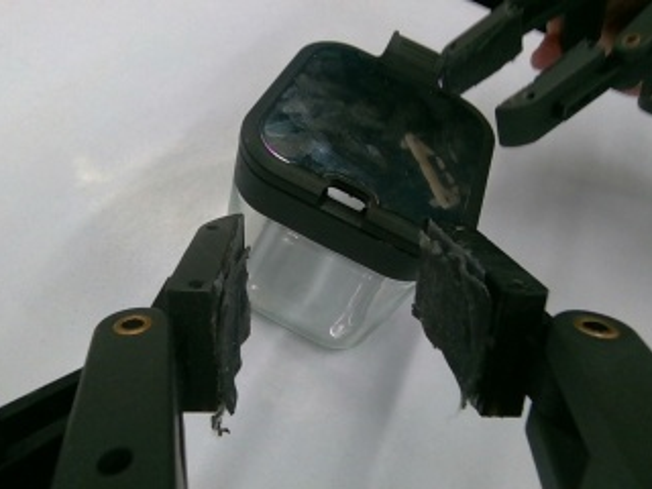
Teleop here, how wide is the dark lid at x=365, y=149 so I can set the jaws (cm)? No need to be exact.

8 cm

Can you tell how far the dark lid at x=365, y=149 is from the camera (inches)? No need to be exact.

5 in

